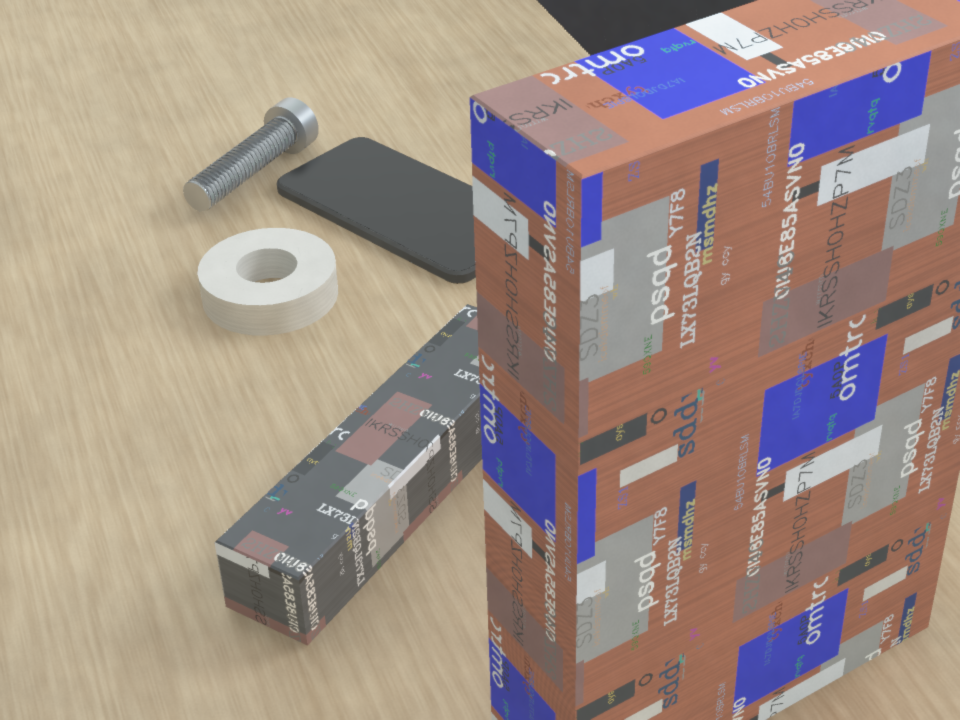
what depth is the phone located at x=391, y=204 at
Answer in cm. Number only. Answer: 91.6
If you measured straight from the box located at x=359, y=490 to the spot at x=642, y=402 with a ruler, what would you get (cm)? Number only. Answer: 22.3
Pick the farther one: the bolt located at x=254, y=153 or the box located at x=359, y=490. Answer: bolt
Say which is nearer to the lens: the spot at x=879, y=439 or the spot at x=642, y=402. Answer: spot at x=642, y=402
What is the depth value of the spot at x=444, y=209 (cm)? Number only. Answer: 91.0
